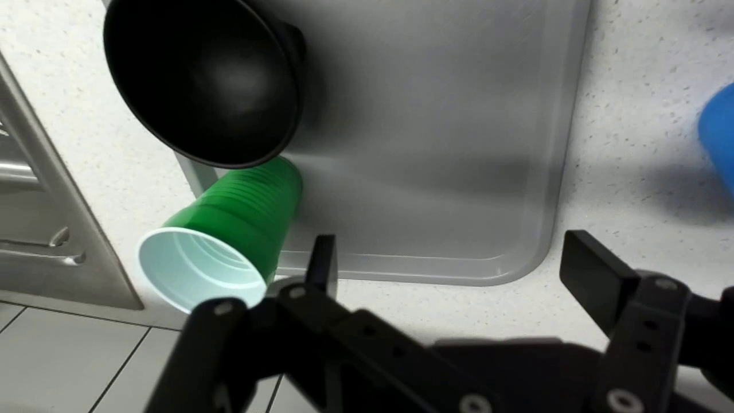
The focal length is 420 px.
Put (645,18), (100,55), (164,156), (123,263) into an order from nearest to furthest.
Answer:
1. (645,18)
2. (100,55)
3. (164,156)
4. (123,263)

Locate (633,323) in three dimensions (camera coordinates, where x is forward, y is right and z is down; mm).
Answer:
(90, 57, 26)

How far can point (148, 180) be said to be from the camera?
1.320 ft

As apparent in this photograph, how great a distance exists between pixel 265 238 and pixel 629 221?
0.909 ft

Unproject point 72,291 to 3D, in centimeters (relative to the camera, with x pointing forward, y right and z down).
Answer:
(55.6, -39.6, 11.9)

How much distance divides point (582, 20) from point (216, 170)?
0.987 ft

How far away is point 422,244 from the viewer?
15.03 inches

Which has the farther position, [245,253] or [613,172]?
[613,172]

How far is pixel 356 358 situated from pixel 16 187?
0.72 m

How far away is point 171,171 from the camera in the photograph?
0.39m

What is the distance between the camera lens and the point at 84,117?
37.0 cm

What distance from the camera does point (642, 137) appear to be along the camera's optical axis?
0.28 meters

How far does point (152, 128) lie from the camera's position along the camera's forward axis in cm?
27.9

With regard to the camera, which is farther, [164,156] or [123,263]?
[123,263]

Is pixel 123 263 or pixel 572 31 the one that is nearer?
pixel 572 31

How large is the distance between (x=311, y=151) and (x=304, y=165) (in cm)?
1.6

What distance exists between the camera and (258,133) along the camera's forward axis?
11.69 inches

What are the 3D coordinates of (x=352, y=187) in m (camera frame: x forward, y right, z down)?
(0.357, -0.016, -0.012)

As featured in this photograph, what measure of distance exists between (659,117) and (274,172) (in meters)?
0.27

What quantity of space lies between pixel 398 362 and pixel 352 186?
28.0 cm

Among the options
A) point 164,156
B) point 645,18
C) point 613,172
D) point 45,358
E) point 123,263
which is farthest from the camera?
point 45,358

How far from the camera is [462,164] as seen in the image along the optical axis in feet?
1.06

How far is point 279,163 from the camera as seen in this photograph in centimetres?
34.0
